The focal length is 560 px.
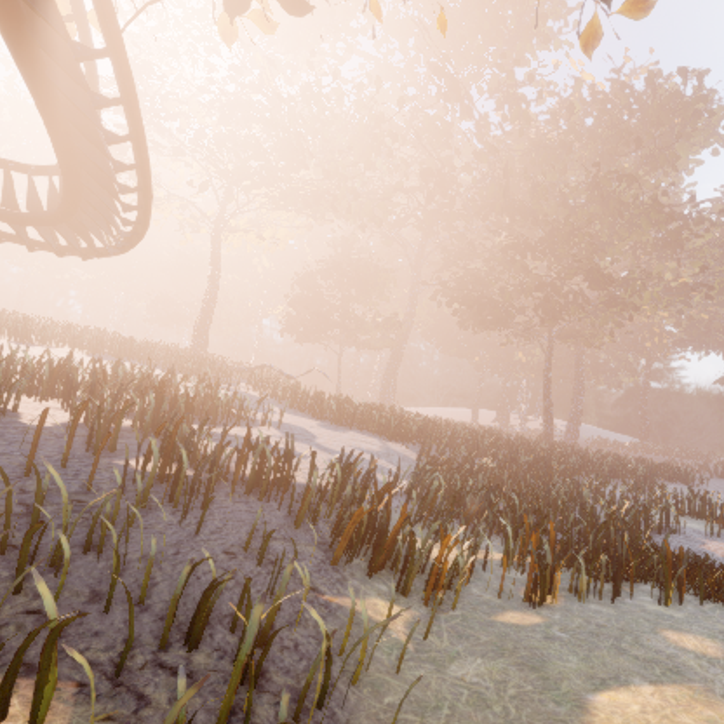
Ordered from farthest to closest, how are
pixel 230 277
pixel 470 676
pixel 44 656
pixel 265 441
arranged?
pixel 230 277 > pixel 265 441 > pixel 470 676 > pixel 44 656

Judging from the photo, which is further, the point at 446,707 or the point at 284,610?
the point at 284,610

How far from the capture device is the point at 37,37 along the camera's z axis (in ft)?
23.6

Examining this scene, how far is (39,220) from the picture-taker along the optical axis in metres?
15.0

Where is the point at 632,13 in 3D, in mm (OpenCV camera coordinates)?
(3920, -4963, 8101)

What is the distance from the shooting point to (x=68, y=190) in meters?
11.9

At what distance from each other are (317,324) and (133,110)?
36014mm

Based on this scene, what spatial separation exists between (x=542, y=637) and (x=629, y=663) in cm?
111

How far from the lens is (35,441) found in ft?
27.3

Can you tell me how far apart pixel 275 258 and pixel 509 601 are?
189 ft

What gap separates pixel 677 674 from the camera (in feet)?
20.1

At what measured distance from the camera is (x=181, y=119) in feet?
99.5

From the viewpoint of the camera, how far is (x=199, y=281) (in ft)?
218

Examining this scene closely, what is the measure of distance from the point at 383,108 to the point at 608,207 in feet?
74.4

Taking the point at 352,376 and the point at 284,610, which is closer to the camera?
the point at 284,610

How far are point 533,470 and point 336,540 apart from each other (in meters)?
17.4

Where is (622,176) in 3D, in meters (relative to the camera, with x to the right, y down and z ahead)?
(17.97, -12.55, 37.79)

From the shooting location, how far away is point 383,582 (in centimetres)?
794

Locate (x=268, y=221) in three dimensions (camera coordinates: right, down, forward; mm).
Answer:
(-6625, -10121, 43232)

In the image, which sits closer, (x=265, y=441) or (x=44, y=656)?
(x=44, y=656)

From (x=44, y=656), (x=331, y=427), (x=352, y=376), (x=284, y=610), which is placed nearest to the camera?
(x=44, y=656)

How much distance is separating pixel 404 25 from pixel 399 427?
38.9m

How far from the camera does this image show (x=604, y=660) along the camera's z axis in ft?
21.1
